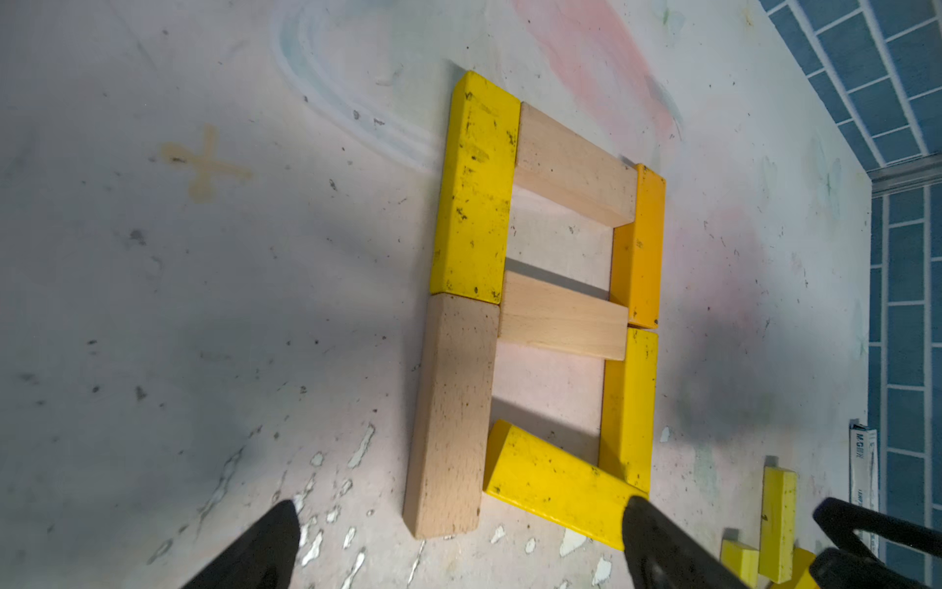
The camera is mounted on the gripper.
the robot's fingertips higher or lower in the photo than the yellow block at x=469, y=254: lower
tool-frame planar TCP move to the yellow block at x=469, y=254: right: 0.4cm, up: 4.6cm
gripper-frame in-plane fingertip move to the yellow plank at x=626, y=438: right: 9.4cm, down: 5.4cm
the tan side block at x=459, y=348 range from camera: 13.4cm
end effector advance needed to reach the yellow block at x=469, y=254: 7.3cm
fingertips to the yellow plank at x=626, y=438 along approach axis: 7.5cm
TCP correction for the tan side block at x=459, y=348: left: 0.0cm, up: 1.6cm
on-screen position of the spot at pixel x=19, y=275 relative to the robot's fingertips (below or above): above
